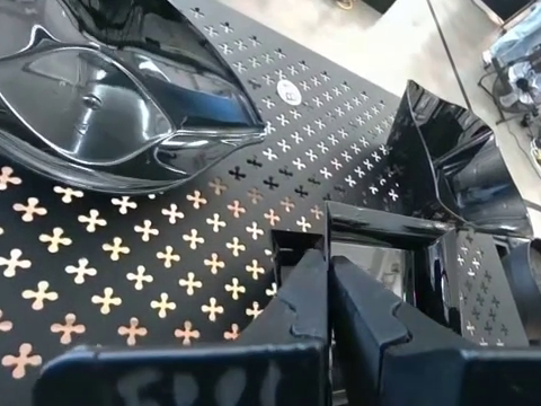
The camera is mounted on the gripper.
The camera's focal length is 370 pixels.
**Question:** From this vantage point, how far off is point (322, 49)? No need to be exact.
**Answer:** 222cm

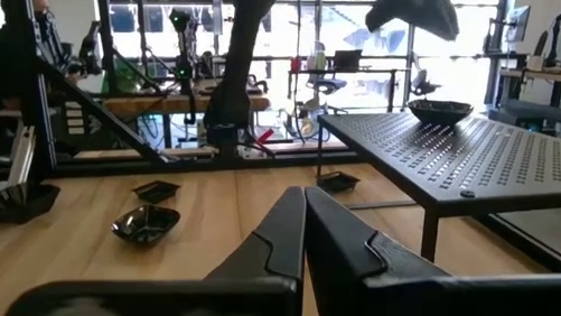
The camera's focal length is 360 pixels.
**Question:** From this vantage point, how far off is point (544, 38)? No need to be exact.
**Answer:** 365cm

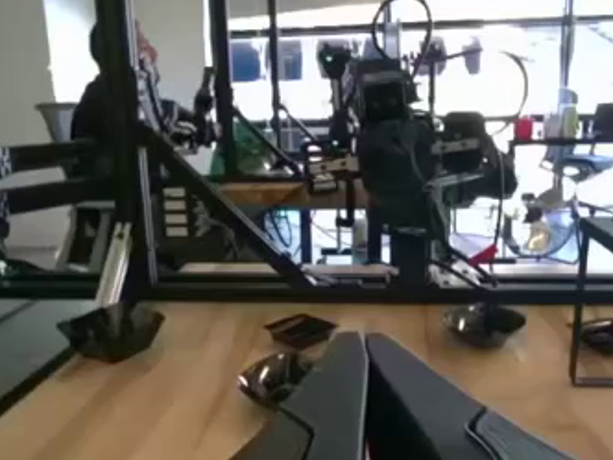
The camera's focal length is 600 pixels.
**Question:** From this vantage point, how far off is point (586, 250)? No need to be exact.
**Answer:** 50cm

